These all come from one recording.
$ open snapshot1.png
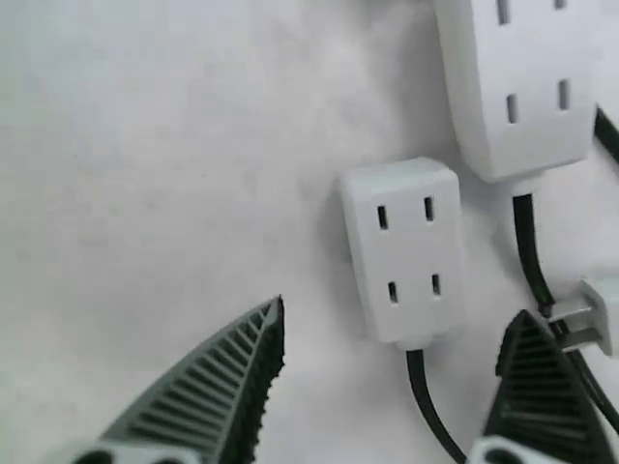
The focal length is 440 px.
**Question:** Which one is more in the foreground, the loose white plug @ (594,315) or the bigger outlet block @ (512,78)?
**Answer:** The bigger outlet block.

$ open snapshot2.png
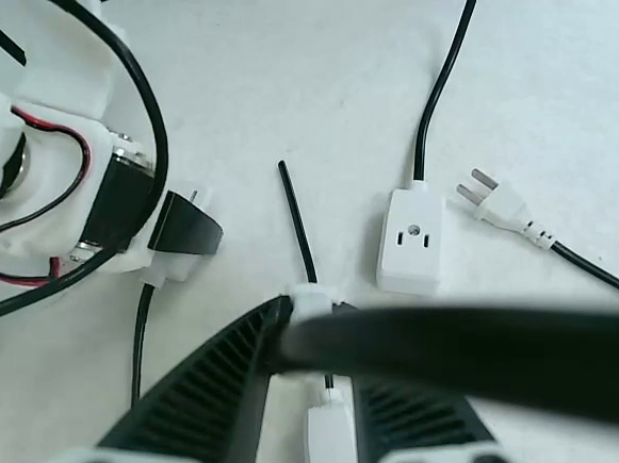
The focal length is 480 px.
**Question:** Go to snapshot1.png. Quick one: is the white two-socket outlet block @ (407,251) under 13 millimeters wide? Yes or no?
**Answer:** No.

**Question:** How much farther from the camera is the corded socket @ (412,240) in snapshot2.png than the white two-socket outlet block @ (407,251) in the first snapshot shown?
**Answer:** 103 millimeters.

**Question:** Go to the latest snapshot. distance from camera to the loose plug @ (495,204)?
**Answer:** 224 millimeters.

